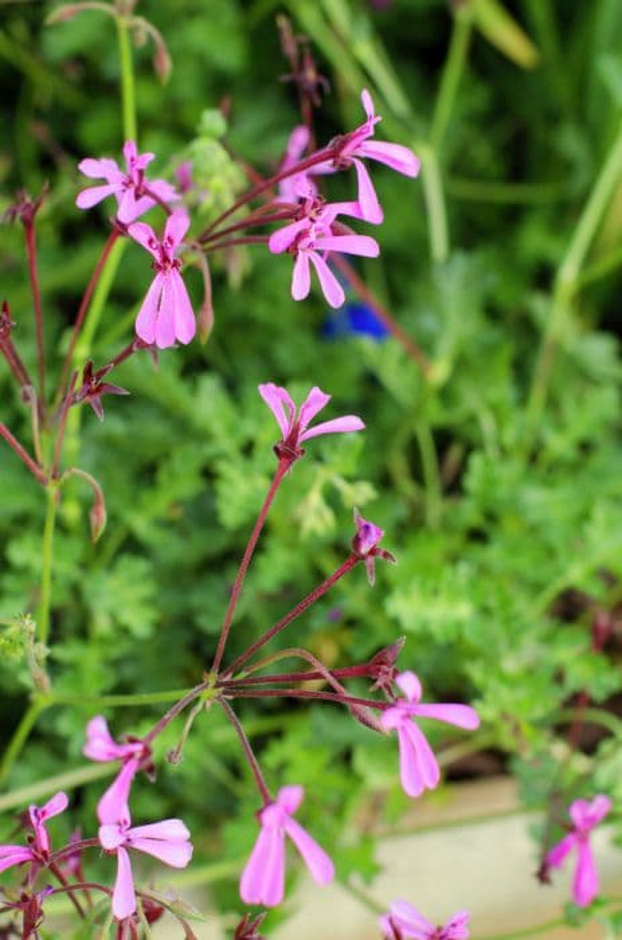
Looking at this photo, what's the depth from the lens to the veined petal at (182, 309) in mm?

278 mm.

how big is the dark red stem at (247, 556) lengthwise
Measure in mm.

35 mm.

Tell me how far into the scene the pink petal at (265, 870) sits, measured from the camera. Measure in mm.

257 mm.

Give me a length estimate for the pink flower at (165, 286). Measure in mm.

20 mm.

